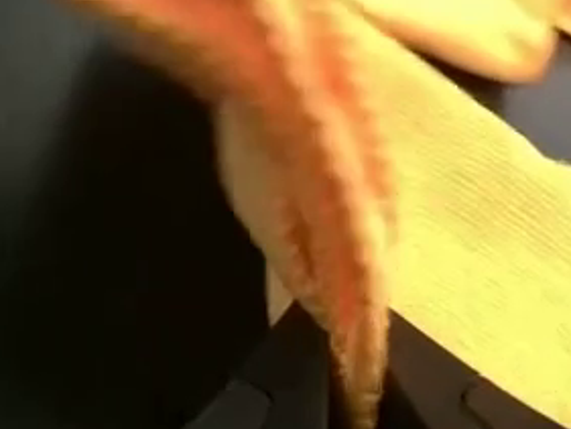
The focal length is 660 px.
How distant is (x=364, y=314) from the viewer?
8.9cm

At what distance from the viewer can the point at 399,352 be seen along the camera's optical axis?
3.21 inches

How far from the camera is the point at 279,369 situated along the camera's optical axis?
0.076 metres

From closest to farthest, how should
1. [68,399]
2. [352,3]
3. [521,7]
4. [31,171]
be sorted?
1. [68,399]
2. [31,171]
3. [352,3]
4. [521,7]

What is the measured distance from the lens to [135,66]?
0.183 metres

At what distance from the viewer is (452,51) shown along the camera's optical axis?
0.252 metres

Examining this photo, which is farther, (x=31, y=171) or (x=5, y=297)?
(x=31, y=171)

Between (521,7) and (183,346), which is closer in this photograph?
(183,346)

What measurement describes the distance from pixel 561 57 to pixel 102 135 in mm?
230

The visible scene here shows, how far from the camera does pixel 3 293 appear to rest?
4.99 inches

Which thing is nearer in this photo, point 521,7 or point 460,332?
point 460,332

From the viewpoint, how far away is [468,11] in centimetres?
26.9

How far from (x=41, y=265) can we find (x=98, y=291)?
0.50 inches

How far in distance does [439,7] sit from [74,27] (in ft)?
0.489

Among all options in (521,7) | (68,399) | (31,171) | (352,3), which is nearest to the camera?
(68,399)

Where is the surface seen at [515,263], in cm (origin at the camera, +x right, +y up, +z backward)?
(6.0, -1.3, -17.4)

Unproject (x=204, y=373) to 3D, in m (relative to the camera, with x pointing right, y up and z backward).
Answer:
(-0.017, -0.032, -0.134)

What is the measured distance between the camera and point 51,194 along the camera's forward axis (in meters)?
0.146

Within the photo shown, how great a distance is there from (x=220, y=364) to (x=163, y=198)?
1.74 inches

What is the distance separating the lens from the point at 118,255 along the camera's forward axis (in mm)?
143

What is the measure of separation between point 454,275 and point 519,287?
20 millimetres

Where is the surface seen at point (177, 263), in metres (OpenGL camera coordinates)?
(-0.024, -0.011, -0.148)

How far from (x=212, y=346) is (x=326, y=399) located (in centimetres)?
7.2
